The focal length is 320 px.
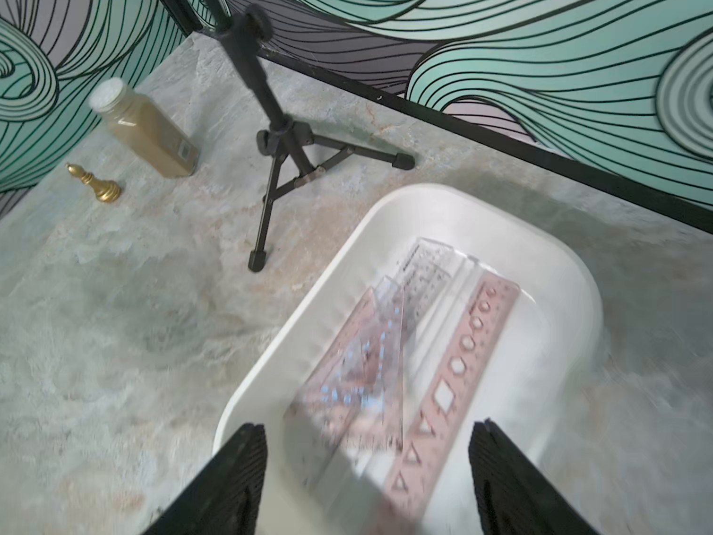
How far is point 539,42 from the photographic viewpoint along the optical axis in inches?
10.40

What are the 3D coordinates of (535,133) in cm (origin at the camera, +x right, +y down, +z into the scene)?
(18.4, -12.9, 32.0)

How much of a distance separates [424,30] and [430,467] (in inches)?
14.49

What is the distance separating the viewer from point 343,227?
321mm

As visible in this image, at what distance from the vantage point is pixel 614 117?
10.65 inches

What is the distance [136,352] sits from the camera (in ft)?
1.074

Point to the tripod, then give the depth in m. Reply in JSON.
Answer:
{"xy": [279, 141], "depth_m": 0.290}

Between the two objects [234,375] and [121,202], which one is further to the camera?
[121,202]

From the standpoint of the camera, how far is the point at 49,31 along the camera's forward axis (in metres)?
0.449

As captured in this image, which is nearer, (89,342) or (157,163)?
(89,342)

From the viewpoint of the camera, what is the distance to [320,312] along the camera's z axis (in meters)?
0.265

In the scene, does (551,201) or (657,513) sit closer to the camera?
(657,513)

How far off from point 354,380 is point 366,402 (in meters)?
0.019

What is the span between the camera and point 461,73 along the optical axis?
1.061 feet

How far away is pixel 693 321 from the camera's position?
22.7 centimetres

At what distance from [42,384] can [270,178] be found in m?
0.316

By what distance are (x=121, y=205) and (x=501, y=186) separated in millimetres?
451

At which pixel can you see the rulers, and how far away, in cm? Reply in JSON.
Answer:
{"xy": [456, 371], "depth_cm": 25.1}

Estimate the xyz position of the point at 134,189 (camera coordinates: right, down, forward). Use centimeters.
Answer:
(-28.7, -9.4, 41.5)
